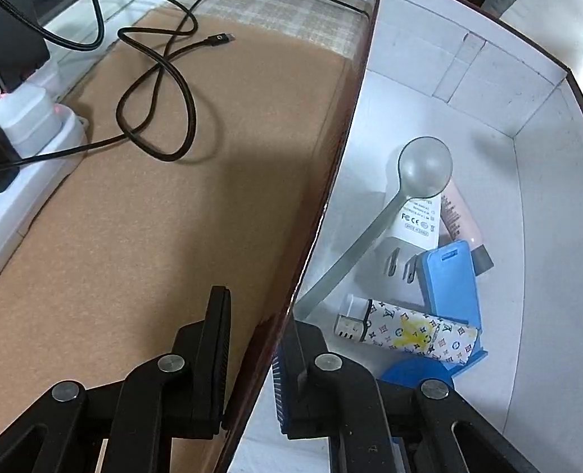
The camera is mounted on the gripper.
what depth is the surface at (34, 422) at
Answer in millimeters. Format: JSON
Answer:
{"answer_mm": 51}
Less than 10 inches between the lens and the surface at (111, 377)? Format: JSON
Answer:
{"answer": true}
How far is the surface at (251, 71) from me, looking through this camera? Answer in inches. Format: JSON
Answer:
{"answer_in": 9.9}
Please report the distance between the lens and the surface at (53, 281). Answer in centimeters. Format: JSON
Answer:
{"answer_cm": 15.9}
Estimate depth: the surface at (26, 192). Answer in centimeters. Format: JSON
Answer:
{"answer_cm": 15.3}
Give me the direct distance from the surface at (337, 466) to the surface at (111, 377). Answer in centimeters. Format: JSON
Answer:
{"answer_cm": 13.8}
